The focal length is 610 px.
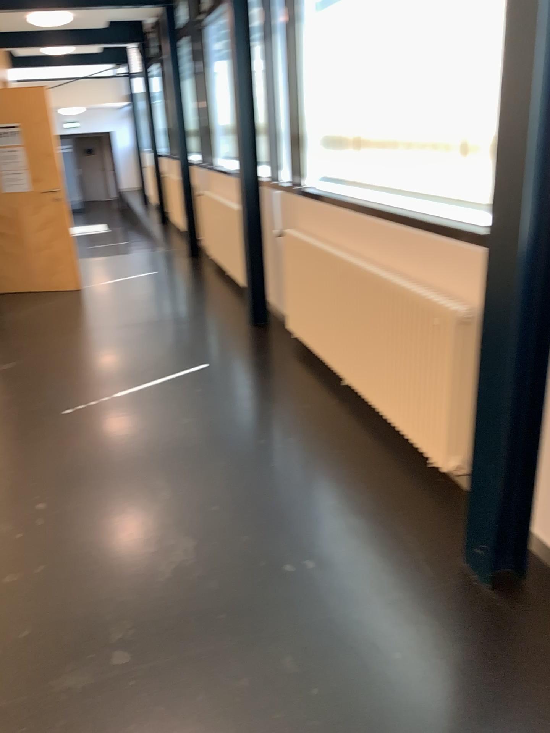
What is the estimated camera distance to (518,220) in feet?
5.63

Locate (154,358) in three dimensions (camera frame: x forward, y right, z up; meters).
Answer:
(4.42, -0.86, 0.00)

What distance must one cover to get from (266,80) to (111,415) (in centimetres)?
272

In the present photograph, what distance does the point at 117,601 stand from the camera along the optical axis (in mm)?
2166

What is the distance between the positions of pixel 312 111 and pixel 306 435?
8.44ft

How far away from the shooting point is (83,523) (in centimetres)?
260

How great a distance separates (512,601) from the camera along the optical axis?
2.07m

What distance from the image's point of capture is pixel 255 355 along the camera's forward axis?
439 cm

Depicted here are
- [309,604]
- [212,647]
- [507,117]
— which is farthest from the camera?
[309,604]

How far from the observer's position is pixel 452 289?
2.63 meters

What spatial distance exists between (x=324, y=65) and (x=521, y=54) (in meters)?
3.12

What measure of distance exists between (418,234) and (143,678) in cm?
222

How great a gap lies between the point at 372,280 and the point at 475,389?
3.62 ft

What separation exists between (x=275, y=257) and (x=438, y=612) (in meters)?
3.44

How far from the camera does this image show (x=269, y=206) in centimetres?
488

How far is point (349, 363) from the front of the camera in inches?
151

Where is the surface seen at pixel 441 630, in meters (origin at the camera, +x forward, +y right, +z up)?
(1.97, 0.54, -0.87)

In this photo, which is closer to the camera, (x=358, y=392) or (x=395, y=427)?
(x=395, y=427)

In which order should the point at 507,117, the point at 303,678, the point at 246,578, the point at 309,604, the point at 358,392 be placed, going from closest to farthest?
1. the point at 507,117
2. the point at 303,678
3. the point at 309,604
4. the point at 246,578
5. the point at 358,392

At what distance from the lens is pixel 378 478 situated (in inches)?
111

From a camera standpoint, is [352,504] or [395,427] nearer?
[352,504]

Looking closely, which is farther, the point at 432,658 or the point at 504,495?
the point at 504,495

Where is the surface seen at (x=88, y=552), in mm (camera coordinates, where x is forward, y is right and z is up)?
(2424, -733, -770)
